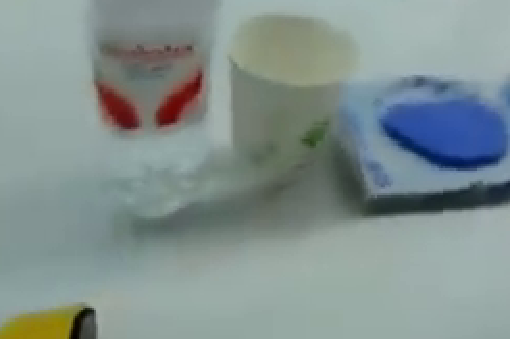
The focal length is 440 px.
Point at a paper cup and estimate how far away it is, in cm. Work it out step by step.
Position in the image: (292, 63)
Opposite edges: (292, 15), (292, 167)
Size in the image = 167 - 15 = 152 px
True size ≈ 8.6 cm
Distance = focal length × true size / size in the image = 440 × 8.6 / 152 = 24.9 cm
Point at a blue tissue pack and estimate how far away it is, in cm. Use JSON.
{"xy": [431, 142], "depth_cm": 30.2}
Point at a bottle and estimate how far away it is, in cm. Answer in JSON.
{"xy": [155, 1], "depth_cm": 14.7}
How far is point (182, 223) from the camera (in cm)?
22.2
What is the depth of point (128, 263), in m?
0.20
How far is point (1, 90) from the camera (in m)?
0.26
